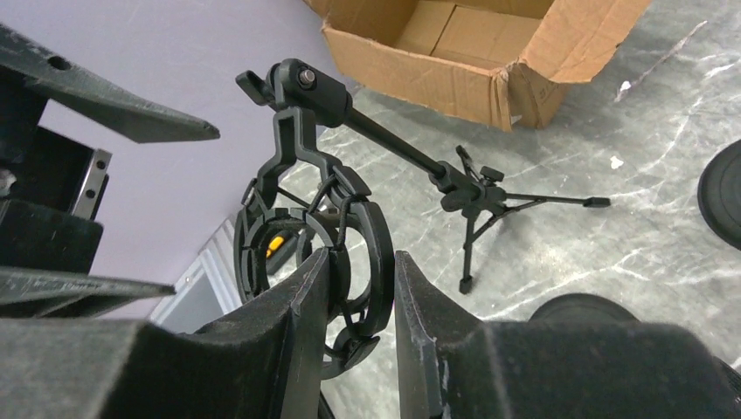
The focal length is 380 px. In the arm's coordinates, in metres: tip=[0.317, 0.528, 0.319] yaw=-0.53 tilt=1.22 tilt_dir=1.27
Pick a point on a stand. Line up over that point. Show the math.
Stand: pixel (297, 86)
Where the gripper would land: (522, 294)
Offset right in the image ≈ -0.021 m
Offset up in the image ≈ 0.071 m
Image right, in the arm's axes = (cos(yaw), sin(yaw)) = (cos(-0.53), sin(-0.53)) = (0.863, -0.506)
Image up, in the arm's axes = (-sin(yaw), cos(yaw)) = (0.506, 0.863)
Move = offset right * image right + offset up * image up = -0.021 * (0.863, -0.506) + 0.071 * (0.506, 0.863) = (0.018, 0.072) m
New position = tip + move = (0.317, 0.528) + (0.018, 0.072) = (0.335, 0.600) m
Length of the move = sqrt(0.018^2 + 0.072^2) = 0.074 m
Lined up before the move (within 0.02 m)? 0.074 >= 0.02, so no
